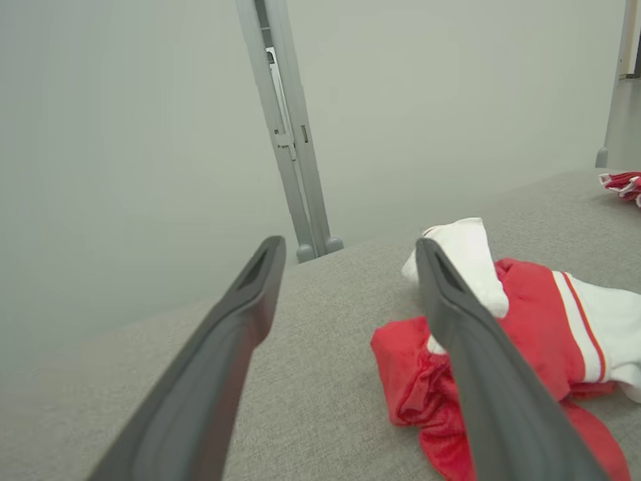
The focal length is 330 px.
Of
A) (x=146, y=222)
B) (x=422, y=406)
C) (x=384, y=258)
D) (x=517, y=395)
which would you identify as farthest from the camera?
(x=146, y=222)

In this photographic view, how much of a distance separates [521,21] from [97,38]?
854mm

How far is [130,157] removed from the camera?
58.3 cm

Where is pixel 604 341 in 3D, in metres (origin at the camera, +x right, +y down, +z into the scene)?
(0.186, 0.066, 0.200)

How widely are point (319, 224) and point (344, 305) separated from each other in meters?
0.42

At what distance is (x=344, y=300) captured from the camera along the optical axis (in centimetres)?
34.6

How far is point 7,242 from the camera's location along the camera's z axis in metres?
0.57

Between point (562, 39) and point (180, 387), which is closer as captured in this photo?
point (180, 387)

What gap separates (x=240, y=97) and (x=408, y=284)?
1.534 ft

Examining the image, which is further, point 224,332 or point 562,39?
point 562,39

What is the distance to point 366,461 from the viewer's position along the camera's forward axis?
0.21 meters

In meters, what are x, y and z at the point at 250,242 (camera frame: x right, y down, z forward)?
(-0.150, 0.004, 0.713)

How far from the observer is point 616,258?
317 millimetres

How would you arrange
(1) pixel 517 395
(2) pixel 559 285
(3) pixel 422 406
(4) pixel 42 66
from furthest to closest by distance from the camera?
(4) pixel 42 66 > (2) pixel 559 285 > (3) pixel 422 406 > (1) pixel 517 395

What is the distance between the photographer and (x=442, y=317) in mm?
83

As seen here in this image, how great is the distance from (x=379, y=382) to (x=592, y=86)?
3.473ft

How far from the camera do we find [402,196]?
782 millimetres

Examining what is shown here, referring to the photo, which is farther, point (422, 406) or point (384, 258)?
point (384, 258)

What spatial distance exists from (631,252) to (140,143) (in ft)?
2.37

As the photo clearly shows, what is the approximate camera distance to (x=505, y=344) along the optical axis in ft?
0.23

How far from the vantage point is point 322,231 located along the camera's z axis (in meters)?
0.75

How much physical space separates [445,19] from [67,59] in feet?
2.28

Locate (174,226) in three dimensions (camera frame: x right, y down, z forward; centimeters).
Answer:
(-28.6, -2.9, 65.2)
